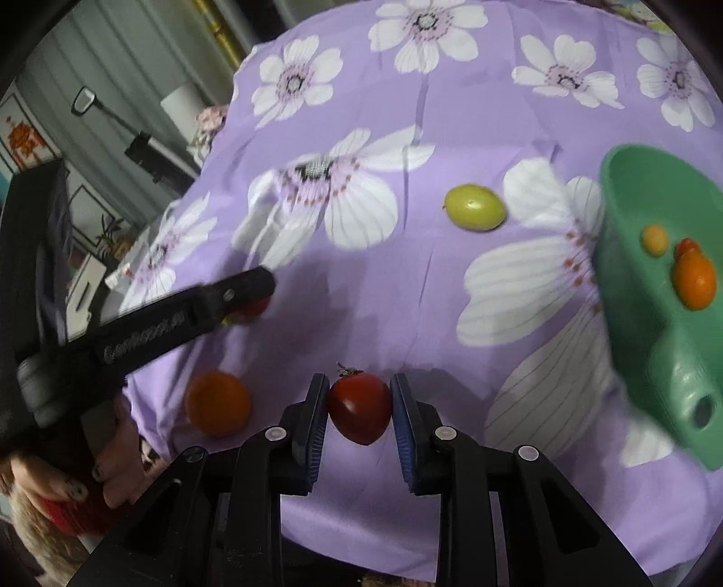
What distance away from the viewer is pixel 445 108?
303 mm

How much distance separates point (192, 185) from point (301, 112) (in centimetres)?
28.2

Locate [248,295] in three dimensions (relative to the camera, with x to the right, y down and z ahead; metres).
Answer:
(-0.058, -0.007, 0.135)

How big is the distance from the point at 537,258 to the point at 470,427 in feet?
0.357

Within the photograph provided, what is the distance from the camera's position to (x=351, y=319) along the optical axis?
0.191 metres

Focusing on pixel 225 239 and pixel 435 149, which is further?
pixel 225 239

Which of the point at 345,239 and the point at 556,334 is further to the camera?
the point at 345,239

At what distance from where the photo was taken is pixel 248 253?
0.246 metres

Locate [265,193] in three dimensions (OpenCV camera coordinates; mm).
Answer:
(-104, -127, 274)

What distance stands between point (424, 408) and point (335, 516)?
0.292 feet

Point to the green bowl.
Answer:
[633, 190]

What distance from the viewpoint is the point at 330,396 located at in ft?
0.373

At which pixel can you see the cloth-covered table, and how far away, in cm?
[407, 113], 32.3 cm

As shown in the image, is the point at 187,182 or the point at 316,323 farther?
the point at 187,182

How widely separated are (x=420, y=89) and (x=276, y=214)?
34.8cm

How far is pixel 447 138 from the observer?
258mm

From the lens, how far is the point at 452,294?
0.568 feet

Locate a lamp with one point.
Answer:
[86,102]

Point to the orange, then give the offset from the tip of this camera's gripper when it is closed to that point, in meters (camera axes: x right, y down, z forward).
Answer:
(218, 410), offset (-0.088, 0.025, 0.018)

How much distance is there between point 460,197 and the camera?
18.4 cm

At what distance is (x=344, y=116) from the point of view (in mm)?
383
